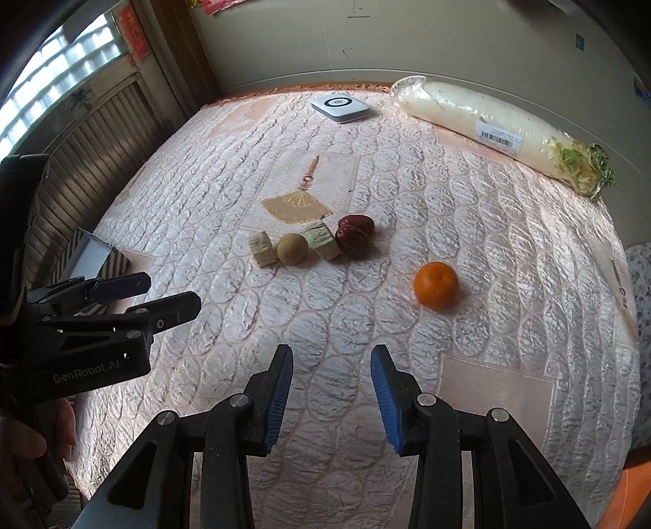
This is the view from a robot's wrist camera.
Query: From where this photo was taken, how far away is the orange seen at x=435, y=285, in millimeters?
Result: about 151 mm
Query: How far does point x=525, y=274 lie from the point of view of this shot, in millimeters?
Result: about 165 mm
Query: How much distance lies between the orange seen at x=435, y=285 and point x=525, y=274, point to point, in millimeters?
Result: about 102 mm
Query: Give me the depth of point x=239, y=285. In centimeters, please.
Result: about 20.2 cm
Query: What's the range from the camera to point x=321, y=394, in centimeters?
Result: about 15.4 cm
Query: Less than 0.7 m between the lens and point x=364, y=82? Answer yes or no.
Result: yes
